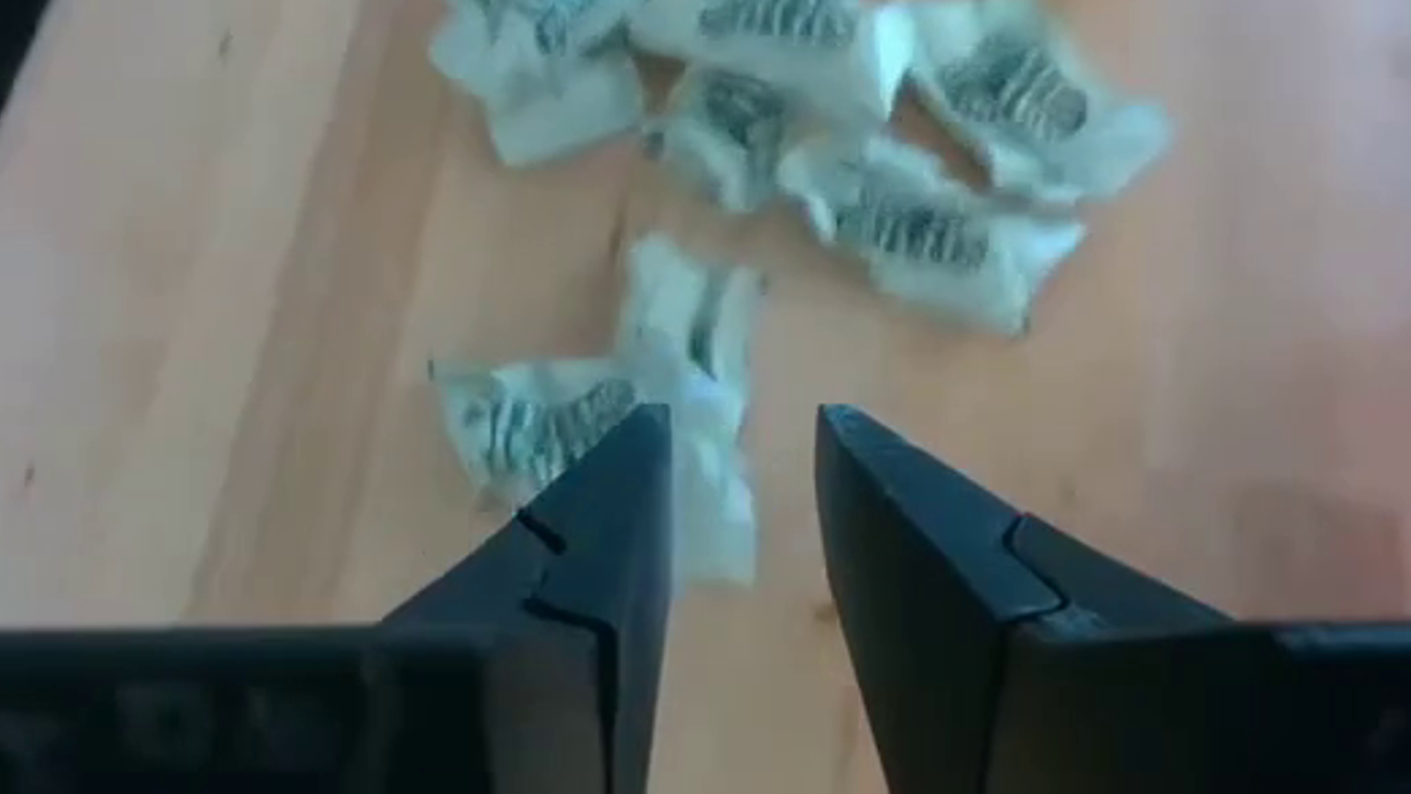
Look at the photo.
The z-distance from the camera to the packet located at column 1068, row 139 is 16 centimetres.
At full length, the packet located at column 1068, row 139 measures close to 5 centimetres.
